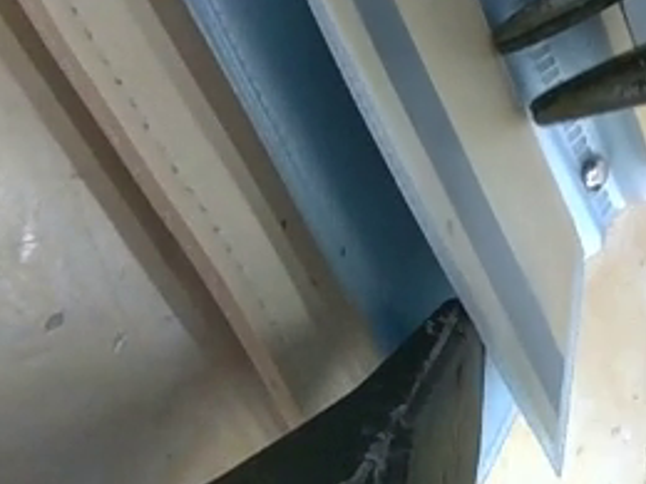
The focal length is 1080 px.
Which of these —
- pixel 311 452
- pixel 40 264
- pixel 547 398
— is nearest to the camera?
pixel 311 452

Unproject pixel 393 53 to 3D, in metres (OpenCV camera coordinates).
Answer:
(0.009, -0.024, 0.137)

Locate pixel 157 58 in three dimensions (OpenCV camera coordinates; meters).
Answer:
(-0.018, -0.021, 0.129)

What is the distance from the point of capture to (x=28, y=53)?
5.00 inches

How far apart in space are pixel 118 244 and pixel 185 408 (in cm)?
2.2

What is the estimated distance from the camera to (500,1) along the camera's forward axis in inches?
6.74

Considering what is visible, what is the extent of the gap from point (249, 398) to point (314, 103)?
4.0 centimetres

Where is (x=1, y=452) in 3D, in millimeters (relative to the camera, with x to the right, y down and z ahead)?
(-33, 22, 126)

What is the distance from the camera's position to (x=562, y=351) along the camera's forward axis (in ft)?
0.546

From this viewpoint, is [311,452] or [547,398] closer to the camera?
[311,452]

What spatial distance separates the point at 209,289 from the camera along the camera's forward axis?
0.453 feet

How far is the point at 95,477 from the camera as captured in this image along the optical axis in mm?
133

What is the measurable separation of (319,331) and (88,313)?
0.030 meters

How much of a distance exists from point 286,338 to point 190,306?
1.3 centimetres

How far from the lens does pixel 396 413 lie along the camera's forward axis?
4.08 inches

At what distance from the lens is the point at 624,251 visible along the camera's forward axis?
0.695 feet

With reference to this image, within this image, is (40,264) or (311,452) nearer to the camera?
(311,452)

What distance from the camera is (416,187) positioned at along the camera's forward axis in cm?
13.4

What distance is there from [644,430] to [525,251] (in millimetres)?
76

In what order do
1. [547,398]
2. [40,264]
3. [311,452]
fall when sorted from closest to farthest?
[311,452] → [40,264] → [547,398]

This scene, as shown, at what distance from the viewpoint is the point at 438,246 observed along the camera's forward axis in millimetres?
138

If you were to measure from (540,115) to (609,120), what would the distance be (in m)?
0.024
